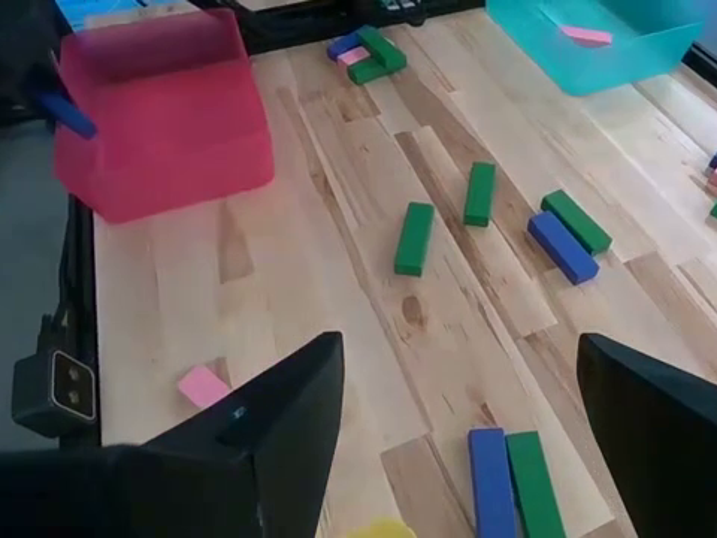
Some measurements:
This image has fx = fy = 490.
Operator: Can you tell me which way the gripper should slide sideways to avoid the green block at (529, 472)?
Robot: Left.
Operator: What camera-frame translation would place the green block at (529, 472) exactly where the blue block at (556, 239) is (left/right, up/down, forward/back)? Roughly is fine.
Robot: 5 centimetres right; 17 centimetres up; 12 centimetres forward.
